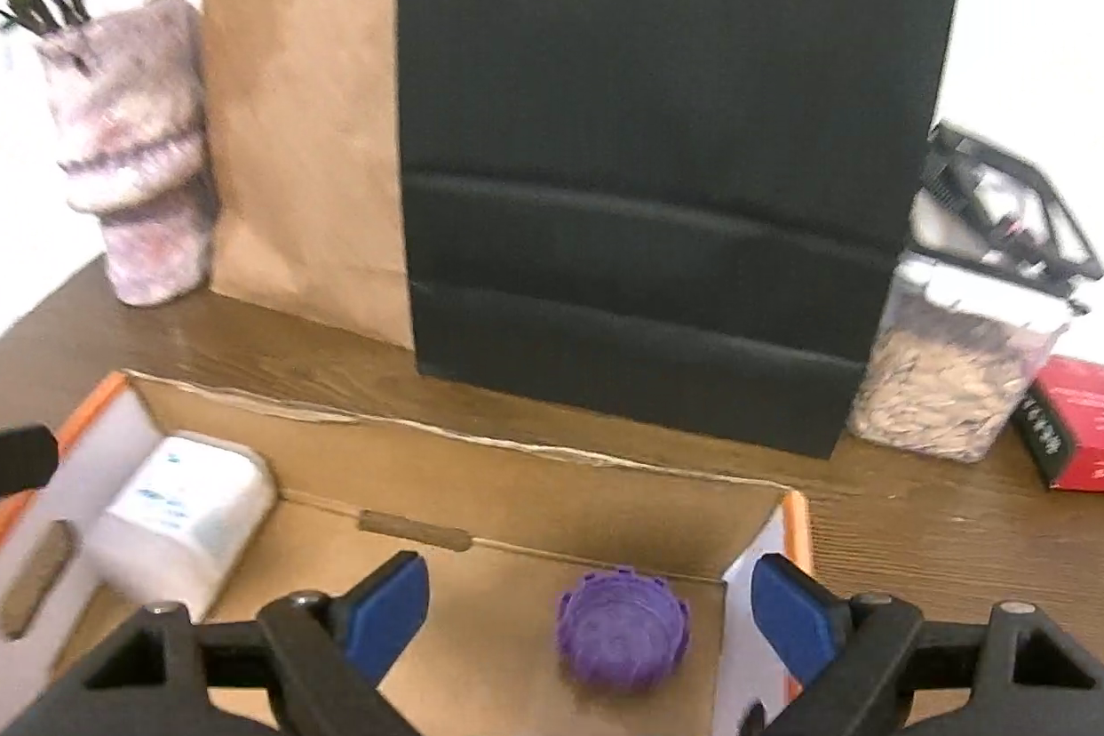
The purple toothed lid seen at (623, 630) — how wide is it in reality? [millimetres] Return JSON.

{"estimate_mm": 53}

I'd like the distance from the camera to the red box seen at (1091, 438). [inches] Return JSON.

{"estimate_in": 12.4}

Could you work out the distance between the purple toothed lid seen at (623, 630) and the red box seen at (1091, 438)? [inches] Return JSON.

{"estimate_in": 11.9}

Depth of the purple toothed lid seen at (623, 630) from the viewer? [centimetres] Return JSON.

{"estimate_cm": 25.0}

